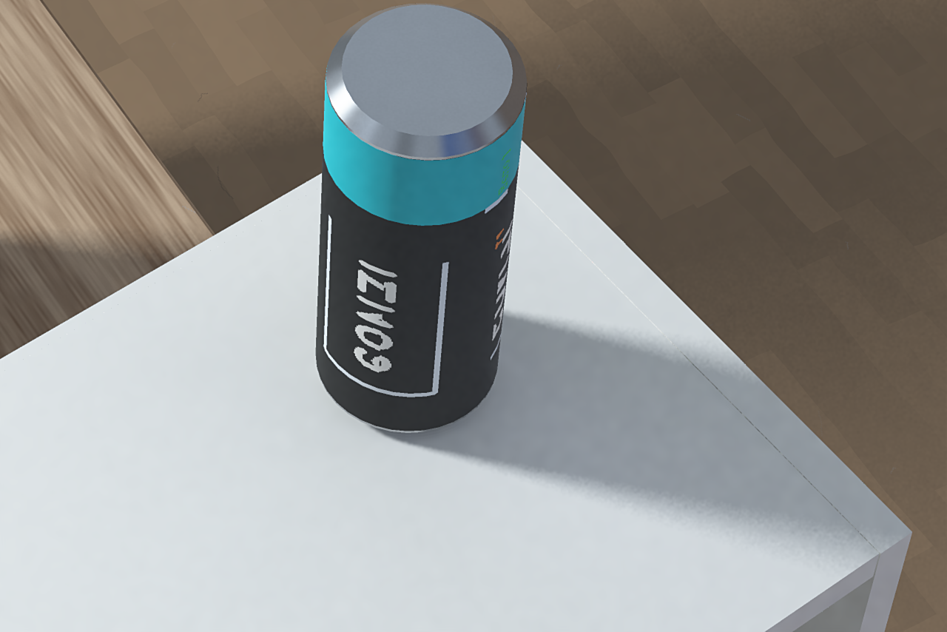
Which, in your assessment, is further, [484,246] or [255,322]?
[255,322]

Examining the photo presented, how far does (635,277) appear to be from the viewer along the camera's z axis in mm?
1091

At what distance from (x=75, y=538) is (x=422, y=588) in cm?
9.9

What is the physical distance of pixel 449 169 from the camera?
952mm

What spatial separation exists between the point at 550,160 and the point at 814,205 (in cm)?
17.4

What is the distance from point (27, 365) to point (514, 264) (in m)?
0.148

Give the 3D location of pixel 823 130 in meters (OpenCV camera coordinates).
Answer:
(0.232, -0.123, 2.423)

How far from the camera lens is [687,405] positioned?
106.5cm

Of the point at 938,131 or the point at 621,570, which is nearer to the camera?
the point at 621,570

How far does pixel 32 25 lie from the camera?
164.0cm

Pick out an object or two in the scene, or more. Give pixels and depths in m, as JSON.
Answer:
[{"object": "can", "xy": [416, 214], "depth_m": 0.967}]

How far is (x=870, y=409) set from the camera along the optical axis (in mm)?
2291

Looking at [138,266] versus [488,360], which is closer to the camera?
[488,360]

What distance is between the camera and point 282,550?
1.028 metres

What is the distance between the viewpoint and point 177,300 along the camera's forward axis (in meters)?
1.077

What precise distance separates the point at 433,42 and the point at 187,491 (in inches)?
6.23

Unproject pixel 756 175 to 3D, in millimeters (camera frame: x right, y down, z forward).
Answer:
(185, -92, 2397)

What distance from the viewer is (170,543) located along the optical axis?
1.027m
